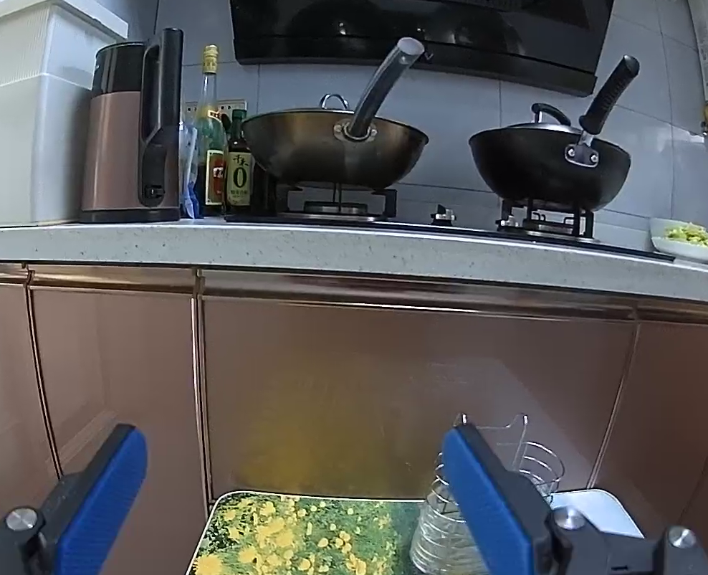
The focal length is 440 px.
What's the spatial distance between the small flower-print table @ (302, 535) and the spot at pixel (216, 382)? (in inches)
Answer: 8.6
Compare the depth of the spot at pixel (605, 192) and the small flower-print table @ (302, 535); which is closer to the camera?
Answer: small flower-print table @ (302, 535)
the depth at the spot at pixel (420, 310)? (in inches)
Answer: 19.6
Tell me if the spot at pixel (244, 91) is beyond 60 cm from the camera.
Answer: Yes
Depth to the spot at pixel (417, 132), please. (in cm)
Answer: 67.6
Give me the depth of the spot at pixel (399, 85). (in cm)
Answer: 99.5
